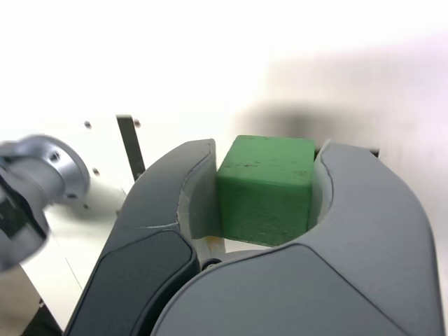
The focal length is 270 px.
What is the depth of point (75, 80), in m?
0.30
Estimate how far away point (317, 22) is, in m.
0.23
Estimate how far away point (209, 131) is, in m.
0.30
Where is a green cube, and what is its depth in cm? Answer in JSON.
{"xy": [264, 173], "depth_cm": 11.6}
